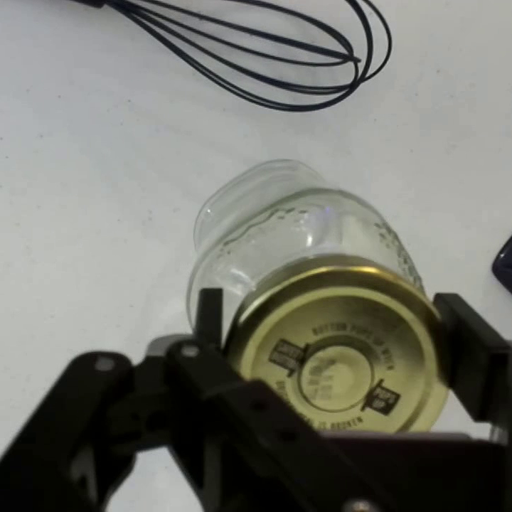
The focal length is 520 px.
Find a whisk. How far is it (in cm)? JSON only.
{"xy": [185, 38], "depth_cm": 28.1}
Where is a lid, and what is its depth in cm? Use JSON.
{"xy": [337, 333], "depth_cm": 14.6}
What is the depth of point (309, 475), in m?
0.075
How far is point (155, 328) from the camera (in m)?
0.336
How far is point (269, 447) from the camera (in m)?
0.083
